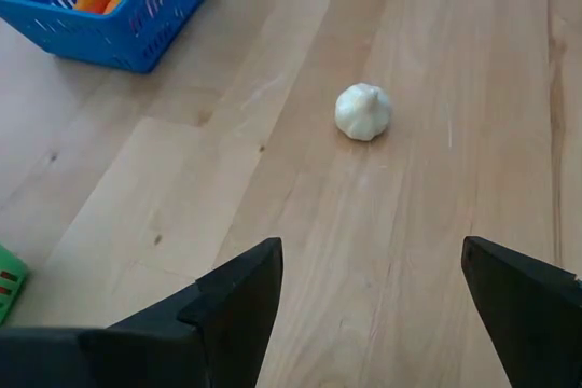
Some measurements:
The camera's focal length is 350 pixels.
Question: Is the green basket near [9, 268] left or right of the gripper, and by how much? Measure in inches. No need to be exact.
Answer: left 7 inches

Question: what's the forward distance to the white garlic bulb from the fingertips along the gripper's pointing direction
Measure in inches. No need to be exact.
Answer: about 5 inches

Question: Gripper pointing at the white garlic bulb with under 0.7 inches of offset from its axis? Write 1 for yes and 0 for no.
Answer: 0

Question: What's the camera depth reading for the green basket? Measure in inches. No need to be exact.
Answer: about 7 inches

